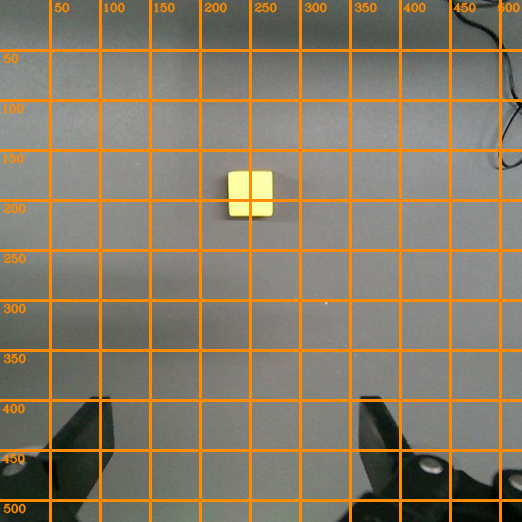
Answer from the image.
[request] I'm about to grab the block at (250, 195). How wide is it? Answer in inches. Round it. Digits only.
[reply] 2
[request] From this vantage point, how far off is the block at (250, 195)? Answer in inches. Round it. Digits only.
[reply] 19
